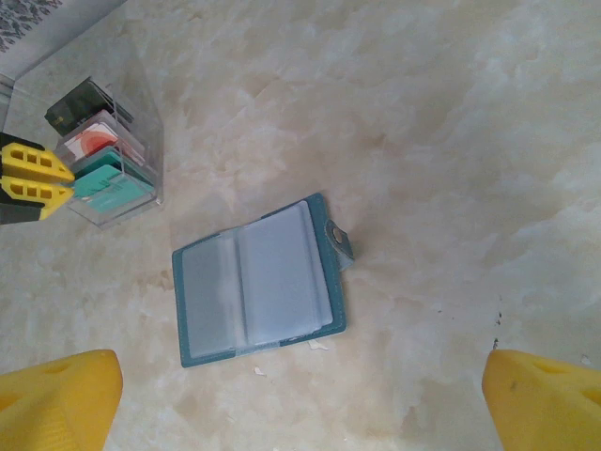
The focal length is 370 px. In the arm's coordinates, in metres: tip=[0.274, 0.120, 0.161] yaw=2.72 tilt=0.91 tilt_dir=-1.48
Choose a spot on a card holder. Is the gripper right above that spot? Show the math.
Card holder: pixel (254, 282)
Spot straight below the gripper: (438, 356)
Offset right in the image ~ -0.131 m
Offset up in the image ~ 0.054 m
Image right, in the arm's axes = (cos(yaw), sin(yaw)) = (cos(2.72), sin(2.72)) = (-0.912, 0.409)
Image up, in the arm's axes = (-sin(yaw), cos(yaw)) = (-0.409, -0.912)
Move = offset right * image right + offset up * image up = -0.131 * (-0.912, 0.409) + 0.054 * (-0.409, -0.912) = (0.097, -0.103) m
New position = tip + move = (0.274, 0.120) + (0.097, -0.103) = (0.371, 0.017) m
Distance to move = sqrt(0.097**2 + (-0.103)**2) = 0.141 m
Lined up (within 0.02 m)? 0.141 >= 0.02, so no
